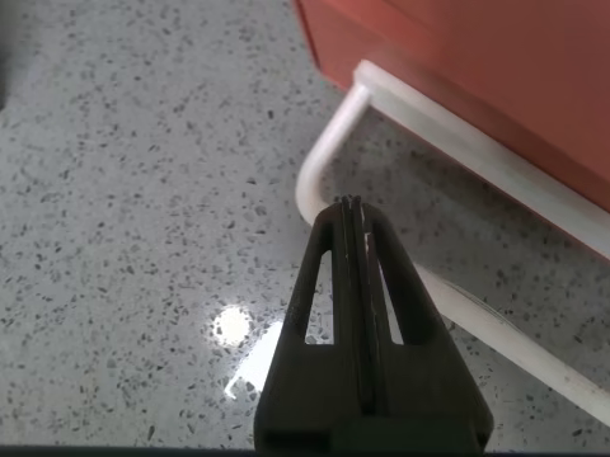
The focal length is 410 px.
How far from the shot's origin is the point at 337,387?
6.7 centimetres

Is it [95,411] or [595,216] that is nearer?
[595,216]

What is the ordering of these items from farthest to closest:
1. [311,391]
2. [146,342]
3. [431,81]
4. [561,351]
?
[146,342] → [561,351] → [431,81] → [311,391]

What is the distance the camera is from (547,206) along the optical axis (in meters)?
0.13

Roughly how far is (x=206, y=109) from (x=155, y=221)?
57 millimetres

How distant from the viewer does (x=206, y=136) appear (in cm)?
19.2

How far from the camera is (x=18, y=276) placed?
8.17 inches

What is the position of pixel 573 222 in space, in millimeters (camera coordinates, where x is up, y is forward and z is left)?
(2, 127, -85)

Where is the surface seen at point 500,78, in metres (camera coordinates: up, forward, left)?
(0.037, 0.099, -0.048)

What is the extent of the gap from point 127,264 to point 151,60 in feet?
0.32

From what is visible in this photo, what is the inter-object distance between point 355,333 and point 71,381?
7.41 inches

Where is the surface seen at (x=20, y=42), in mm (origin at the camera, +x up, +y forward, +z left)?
(90, 203, 137)

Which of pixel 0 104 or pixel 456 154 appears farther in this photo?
pixel 0 104

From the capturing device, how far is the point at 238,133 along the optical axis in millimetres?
190

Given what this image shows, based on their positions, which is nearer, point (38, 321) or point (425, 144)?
point (425, 144)

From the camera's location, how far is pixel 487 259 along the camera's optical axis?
0.582 ft

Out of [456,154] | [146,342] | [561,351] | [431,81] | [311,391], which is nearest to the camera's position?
[311,391]

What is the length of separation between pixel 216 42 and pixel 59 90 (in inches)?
3.18

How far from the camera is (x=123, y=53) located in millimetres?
196

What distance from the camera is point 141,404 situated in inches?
7.93

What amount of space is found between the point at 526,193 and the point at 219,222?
0.13 meters

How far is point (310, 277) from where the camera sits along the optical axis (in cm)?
9.6
